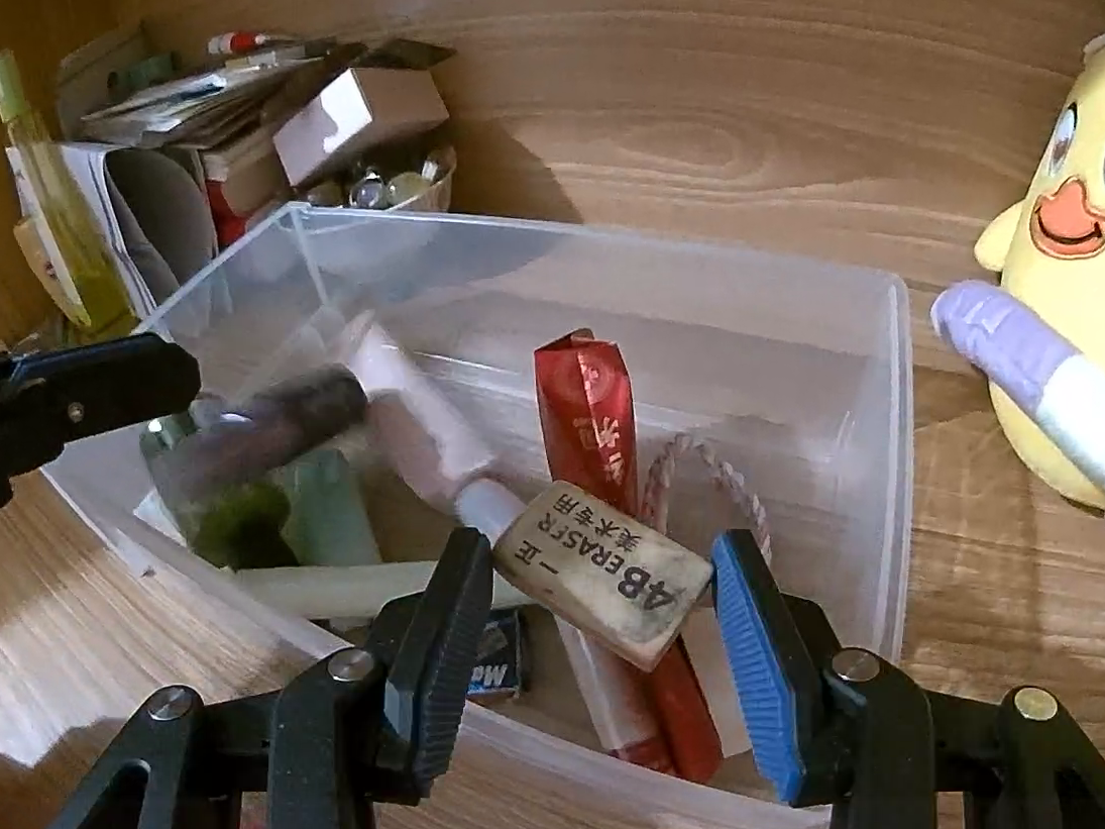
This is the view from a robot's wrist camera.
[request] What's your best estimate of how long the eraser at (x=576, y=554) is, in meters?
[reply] My estimate is 0.038 meters.
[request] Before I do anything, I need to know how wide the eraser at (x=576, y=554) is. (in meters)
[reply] It's about 0.024 meters across.
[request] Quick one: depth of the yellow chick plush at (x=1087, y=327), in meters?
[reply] Estimated at 0.141 meters.
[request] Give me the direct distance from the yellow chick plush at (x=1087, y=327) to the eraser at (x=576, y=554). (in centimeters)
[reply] Just about 15.8 centimeters.
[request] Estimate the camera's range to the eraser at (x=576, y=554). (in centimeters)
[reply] Around 11.9 centimeters.
